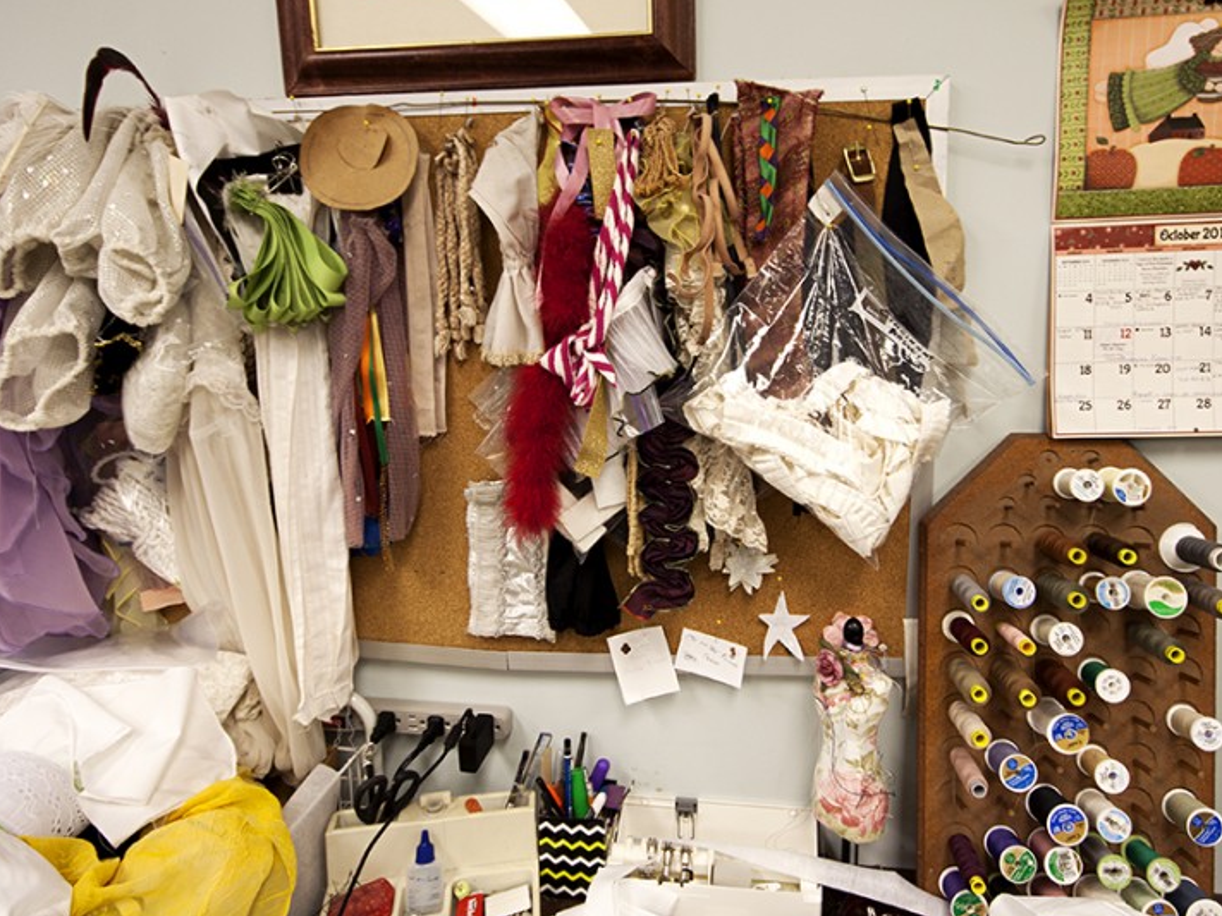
> Estimate depth: the surface at [796, 55].
[A] 149.6 cm [B] 82.5 cm
[B] 82.5 cm
> When you look at this picture and think about how far things are from the camera, which would you say is nearer, the cork bulletin board near [452, 464] or the clear plastic bag near [846, 368]?
[A] the clear plastic bag [B] the cork bulletin board
[A] the clear plastic bag
> How far away from the viewer does the small dress form mannequin near [851, 731] sit?
[A] 156.7 cm [B] 80.5 cm
[B] 80.5 cm
> Quick one: depth of the surface at [446, 258]?
[A] 84.0 cm [B] 46.5 cm [C] 25.7 cm [D] 151.8 cm
[A] 84.0 cm
> How far into the scene is the calendar with apple illustration near [1198, 325], counting from the camera?
[A] 290.3 cm [B] 123.2 cm [C] 189.2 cm [D] 80.3 cm
[D] 80.3 cm
> Let me know the depth of the straw hat near [358, 157].
[A] 37.4 cm [B] 380.9 cm [C] 175.7 cm [D] 81.0 cm
[D] 81.0 cm
> What's the 3D distance the cork bulletin board near [452, 464] to the calendar with apple illustration near [1198, 325]?
[A] 109.9 cm [B] 49.7 cm [C] 73.9 cm
[C] 73.9 cm
> If I drew a straight line from the clear plastic bag near [846, 368] to the straw hat near [358, 157], how long would it be?
[A] 49.8 cm [B] 233.9 cm [C] 107.9 cm
[A] 49.8 cm
